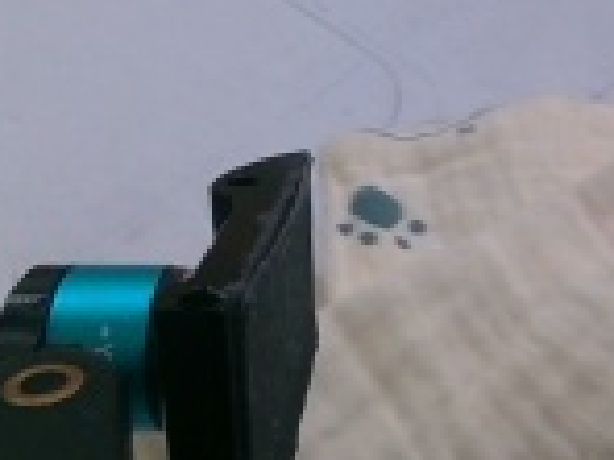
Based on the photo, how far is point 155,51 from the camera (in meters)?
0.281

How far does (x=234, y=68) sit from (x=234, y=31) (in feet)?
0.061

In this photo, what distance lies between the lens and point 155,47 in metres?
0.282

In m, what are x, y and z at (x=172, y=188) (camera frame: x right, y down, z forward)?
(-0.034, -0.011, 0.244)

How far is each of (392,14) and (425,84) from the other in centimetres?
3.7

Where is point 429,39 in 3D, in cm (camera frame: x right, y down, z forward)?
(4.0, -6.1, 28.4)

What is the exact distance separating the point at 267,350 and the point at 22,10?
0.801 ft

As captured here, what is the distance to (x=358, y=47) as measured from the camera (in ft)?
0.922

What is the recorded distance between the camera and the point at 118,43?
284 mm

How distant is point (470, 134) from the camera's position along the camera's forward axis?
0.243 metres

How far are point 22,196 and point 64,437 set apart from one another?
187mm

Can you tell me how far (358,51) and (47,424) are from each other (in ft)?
0.747

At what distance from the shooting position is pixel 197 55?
0.280 metres

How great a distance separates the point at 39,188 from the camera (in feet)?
0.802

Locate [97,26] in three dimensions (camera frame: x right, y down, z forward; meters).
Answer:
(-0.064, -0.064, 0.289)

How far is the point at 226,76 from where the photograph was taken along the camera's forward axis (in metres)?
0.273

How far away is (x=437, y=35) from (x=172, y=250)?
11.5 cm

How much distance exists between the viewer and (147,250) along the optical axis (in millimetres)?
230
